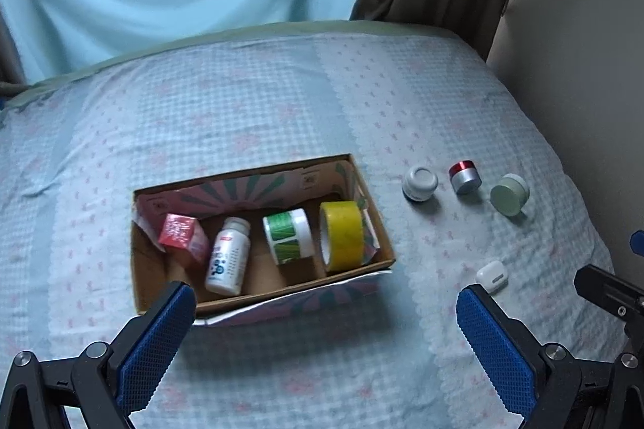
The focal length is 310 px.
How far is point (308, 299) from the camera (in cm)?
36.0
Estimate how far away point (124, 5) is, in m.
0.700
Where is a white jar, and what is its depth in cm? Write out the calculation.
Position in the image: (419, 183)
Edges: (411, 201), (426, 168)
Size in pixels = √((426 − 411)² + (201 − 168)²) = 36 px
Actual size ≈ 6.1 cm
Distance = focal length × actual size ÷ size in pixels = 310 × 6.1 ÷ 36 = 52.5 cm
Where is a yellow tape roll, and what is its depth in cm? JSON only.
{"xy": [341, 235], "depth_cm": 37.9}
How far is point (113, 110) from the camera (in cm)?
55.8
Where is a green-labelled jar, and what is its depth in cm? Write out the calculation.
Position in the image: (288, 235)
Edges: (282, 212), (295, 260)
Size in pixels = √((295 − 282)² + (260 − 212)²) = 50 px
Actual size ≈ 6.6 cm
Distance = focal length × actual size ÷ size in pixels = 310 × 6.6 ÷ 50 = 40.9 cm
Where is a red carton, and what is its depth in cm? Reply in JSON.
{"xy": [182, 232], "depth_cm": 33.9}
